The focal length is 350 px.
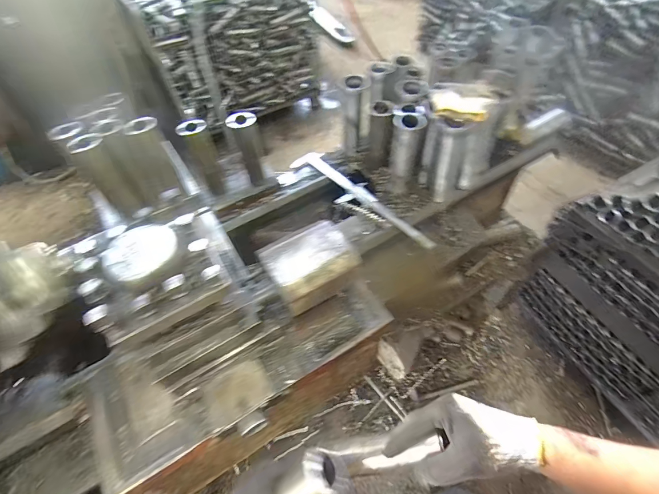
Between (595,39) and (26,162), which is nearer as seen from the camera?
(595,39)

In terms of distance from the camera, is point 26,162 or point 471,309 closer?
point 471,309

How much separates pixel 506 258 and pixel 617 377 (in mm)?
531

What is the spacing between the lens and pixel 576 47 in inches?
66.03

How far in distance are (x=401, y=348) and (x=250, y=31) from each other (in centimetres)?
175.0

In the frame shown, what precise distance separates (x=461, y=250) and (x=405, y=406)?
0.743 metres

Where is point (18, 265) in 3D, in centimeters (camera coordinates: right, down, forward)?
(-43.6, 2.5, 49.2)

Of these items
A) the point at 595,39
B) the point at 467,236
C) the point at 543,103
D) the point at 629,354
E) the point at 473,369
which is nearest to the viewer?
the point at 467,236

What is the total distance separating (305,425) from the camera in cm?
127.0

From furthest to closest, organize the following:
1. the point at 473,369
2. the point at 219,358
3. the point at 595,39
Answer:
the point at 595,39, the point at 473,369, the point at 219,358

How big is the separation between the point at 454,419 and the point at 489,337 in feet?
3.993

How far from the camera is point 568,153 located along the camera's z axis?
2028 millimetres

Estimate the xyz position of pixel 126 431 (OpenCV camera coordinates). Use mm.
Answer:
(-299, 271, 515)

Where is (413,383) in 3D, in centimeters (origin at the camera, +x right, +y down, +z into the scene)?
(31.8, 51.7, 132.1)

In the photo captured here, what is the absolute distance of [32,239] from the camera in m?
2.011

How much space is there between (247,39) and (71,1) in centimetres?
95.8

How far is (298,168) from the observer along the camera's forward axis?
86.9 cm

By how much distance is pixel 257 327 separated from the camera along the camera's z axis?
1.833ft

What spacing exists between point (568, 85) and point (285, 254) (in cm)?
209.4

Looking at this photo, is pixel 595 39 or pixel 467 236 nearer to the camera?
pixel 467 236

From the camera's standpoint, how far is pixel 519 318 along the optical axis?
147.1 centimetres

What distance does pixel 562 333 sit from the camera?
124.6 cm

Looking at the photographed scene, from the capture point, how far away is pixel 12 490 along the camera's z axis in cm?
55.7
